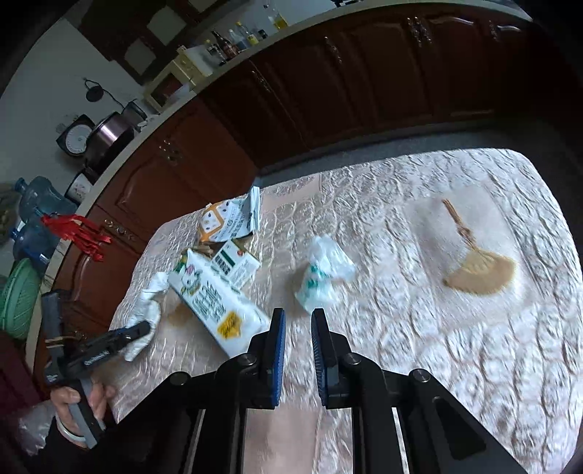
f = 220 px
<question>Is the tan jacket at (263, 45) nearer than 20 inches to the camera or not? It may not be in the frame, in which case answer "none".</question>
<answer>none</answer>
<question>Need to know if the surface at (151, 276) is further from the camera than the green-and-white box at (237, 263). It may not be in the frame, in which case answer "none".</question>
<answer>yes</answer>
<question>What's the camera depth reading for the surface at (231, 261)? Measure in inches.</question>
<answer>10.3</answer>
